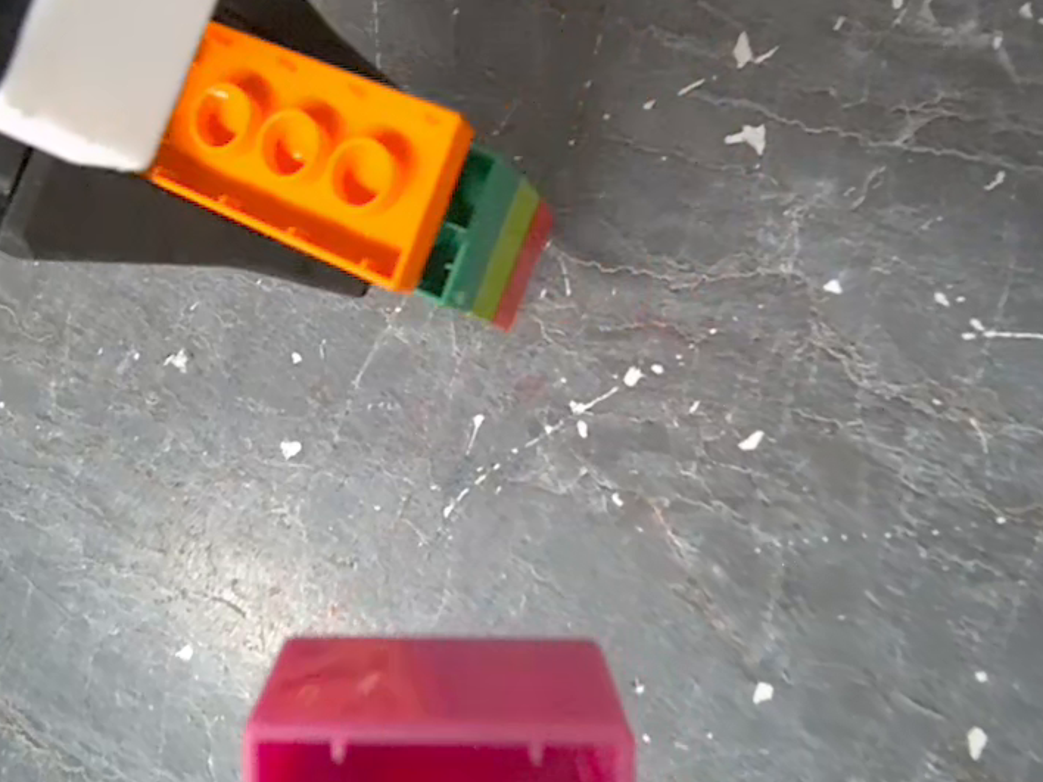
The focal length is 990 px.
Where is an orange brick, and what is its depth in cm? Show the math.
Pixel: (293, 148)
Edges: (278, 240), (345, 71)
Apparent size = sqrt((345 - 278)^2 + (240 - 71)^2) = 182 px
Physical size: about 3.1 cm
Distance from the camera = focal length * physical size / apparent size = 990 * 3.1 / 182 = 16.9 cm
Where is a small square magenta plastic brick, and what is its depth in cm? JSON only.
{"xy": [432, 760], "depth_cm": 8.6}
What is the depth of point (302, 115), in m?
0.177
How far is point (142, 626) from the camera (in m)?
0.332
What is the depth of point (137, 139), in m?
0.167
